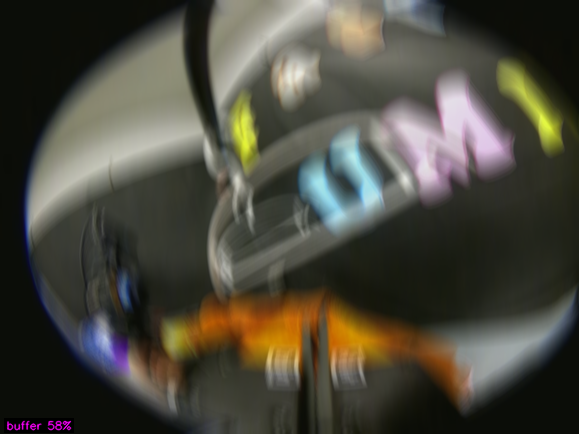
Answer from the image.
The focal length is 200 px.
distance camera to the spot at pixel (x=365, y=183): 62 centimeters
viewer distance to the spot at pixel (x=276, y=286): 109 centimeters
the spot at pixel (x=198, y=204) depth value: 110 centimeters
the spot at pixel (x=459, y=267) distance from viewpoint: 47 centimeters
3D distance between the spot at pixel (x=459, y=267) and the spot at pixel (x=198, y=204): 136 centimeters
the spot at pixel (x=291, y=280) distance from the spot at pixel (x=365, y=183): 76 centimeters
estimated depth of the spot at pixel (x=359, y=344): 8 centimeters
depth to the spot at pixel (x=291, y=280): 107 centimeters
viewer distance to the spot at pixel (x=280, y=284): 110 centimeters
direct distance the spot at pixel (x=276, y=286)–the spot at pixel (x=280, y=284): 3 centimeters
